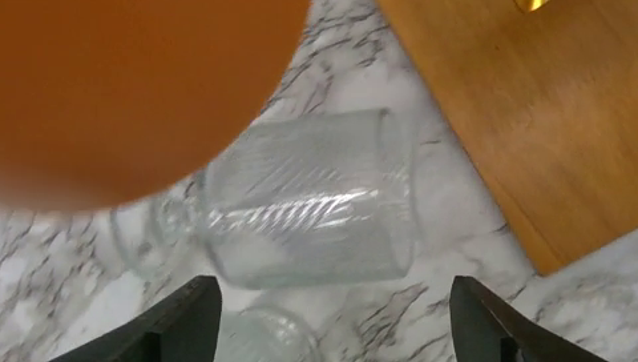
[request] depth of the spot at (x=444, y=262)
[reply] Depth: 0.254 m.
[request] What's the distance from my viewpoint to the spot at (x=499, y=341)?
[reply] Estimated at 0.091 m.
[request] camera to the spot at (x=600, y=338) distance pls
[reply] 0.232 m, roughly.
